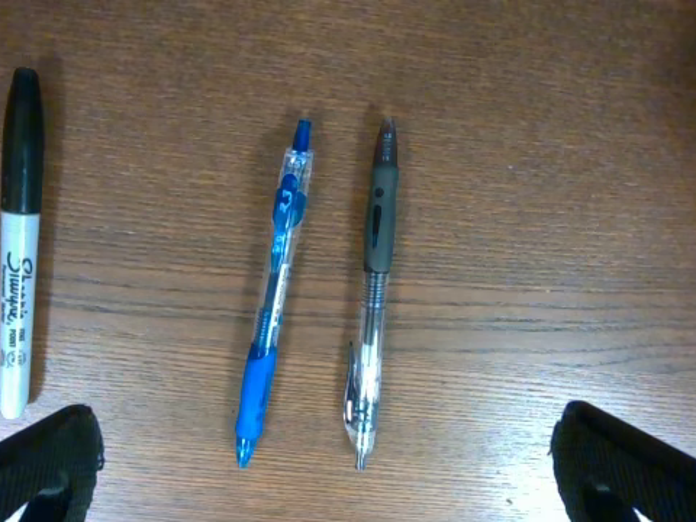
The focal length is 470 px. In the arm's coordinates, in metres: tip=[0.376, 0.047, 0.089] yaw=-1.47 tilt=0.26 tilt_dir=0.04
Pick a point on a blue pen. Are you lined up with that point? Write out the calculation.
Blue pen: at (297, 158)
Where the gripper would land: (327, 298)
Gap right in the picture ≈ -0.010 m
Gap up in the picture ≈ 0.055 m
Picture right, in the arm's axes = (cos(yaw), sin(yaw)) = (cos(-1.47), sin(-1.47)) = (0.101, -0.995)
Picture up, in the arm's axes = (-sin(yaw), cos(yaw)) = (0.995, 0.101)
Move = gap right * picture right + gap up * picture up = -0.010 * (0.101, -0.995) + 0.055 * (0.995, 0.101) = (0.054, 0.016) m
Goal = tip + move = (0.376, 0.047) + (0.054, 0.016) = (0.430, 0.063) m
Length of the move = sqrt(0.054^2 + 0.016^2) = 0.056 m
Lined up (within 0.02 m)? 0.056 >= 0.02, so no
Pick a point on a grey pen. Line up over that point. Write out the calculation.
Grey pen: at (366, 357)
Where the gripper would land: (327, 298)
Gap right in the picture ≈ 0.016 m
Gap up in the picture ≈ -0.023 m
Picture right, in the arm's axes = (cos(yaw), sin(yaw)) = (cos(-1.47), sin(-1.47)) = (0.101, -0.995)
Picture up, in the arm's axes = (-sin(yaw), cos(yaw)) = (0.995, 0.101)
Move = gap right * picture right + gap up * picture up = 0.016 * (0.101, -0.995) + (-0.023) * (0.995, 0.101) = (-0.021, -0.018) m
Goal = tip + move = (0.376, 0.047) + (-0.021, -0.018) = (0.355, 0.029) m
Length of the move = sqrt((-0.021)^2 + (-0.018)^2) = 0.028 m
Already lined up (within 0.02 m)? 0.028 >= 0.02, so no
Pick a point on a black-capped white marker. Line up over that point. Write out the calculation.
Black-capped white marker: at (23, 129)
Where the gripper would land: (327, 298)
Gap right in the picture ≈ -0.107 m
Gap up in the picture ≈ 0.065 m
Picture right, in the arm's axes = (cos(yaw), sin(yaw)) = (cos(-1.47), sin(-1.47)) = (0.101, -0.995)
Picture up, in the arm's axes = (-sin(yaw), cos(yaw)) = (0.995, 0.101)
Move = gap right * picture right + gap up * picture up = -0.107 * (0.101, -0.995) + 0.065 * (0.995, 0.101) = (0.054, 0.113) m
Goal = tip + move = (0.376, 0.047) + (0.054, 0.113) = (0.430, 0.160) m
Length of the move = sqrt(0.054^2 + 0.113^2) = 0.125 m
Already lined up (within 0.02 m)? 0.125 >= 0.02, so no
